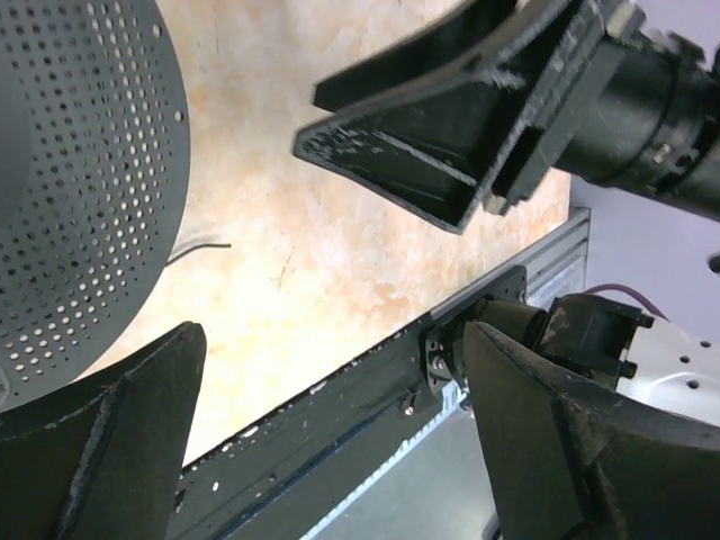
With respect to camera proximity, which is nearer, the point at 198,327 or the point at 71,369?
the point at 198,327

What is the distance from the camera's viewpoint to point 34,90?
14.5 cm

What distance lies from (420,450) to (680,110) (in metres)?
0.392

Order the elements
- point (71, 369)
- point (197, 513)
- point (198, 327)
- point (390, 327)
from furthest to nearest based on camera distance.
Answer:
point (390, 327), point (197, 513), point (71, 369), point (198, 327)

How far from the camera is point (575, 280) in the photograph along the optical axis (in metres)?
0.727

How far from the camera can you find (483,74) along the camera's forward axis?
0.548 feet

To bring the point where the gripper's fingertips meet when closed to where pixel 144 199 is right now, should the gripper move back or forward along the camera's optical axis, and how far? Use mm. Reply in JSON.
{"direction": "forward", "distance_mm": 29}

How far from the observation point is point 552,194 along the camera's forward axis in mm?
618

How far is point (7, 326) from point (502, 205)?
0.190 metres

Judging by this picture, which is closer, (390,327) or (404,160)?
(404,160)

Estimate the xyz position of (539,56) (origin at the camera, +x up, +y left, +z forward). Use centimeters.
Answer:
(7.1, -6.0, 16.5)

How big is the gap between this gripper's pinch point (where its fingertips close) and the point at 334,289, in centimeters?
21.2

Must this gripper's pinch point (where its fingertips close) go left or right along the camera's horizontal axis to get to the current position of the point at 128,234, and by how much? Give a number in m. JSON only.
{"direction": "left", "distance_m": 0.078}

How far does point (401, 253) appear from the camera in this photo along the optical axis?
1.353 ft

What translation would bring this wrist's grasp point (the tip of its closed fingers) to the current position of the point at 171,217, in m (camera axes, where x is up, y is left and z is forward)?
(0.040, 0.066, 0.037)

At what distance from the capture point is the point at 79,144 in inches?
6.21

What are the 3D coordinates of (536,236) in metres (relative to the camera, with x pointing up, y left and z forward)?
(0.041, -0.214, 0.604)

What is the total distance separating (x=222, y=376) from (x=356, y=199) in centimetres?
15.6

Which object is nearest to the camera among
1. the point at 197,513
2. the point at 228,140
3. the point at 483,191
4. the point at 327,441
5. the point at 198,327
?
the point at 198,327

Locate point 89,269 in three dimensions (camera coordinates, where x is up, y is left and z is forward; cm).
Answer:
(0.0, 9.7, 16.8)

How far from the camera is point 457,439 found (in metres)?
0.543

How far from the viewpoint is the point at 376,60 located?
0.235 m

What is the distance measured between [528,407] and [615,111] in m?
0.135

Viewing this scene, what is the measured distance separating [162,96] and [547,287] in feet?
1.911

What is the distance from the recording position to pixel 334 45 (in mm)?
317

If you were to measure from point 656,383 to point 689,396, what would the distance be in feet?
0.074

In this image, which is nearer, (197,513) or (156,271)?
(156,271)
